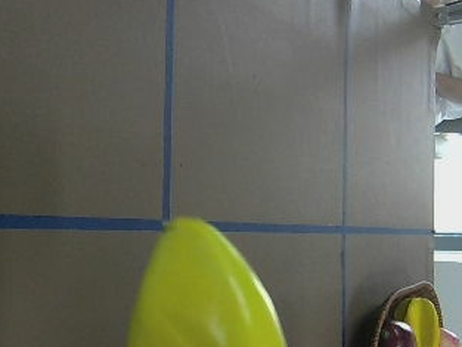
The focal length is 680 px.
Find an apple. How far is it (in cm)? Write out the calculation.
Pixel: (396, 338)
Edges: (380, 342), (416, 342)
Size in pixels = 416 - 380 = 36 px
Actual size ≈ 5.0 cm
Depth = focal length · actual size / size in pixels = 680 · 5.0 / 36 = 94.4 cm
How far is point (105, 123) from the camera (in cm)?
56.2
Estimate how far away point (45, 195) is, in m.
0.512
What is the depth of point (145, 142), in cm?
60.3
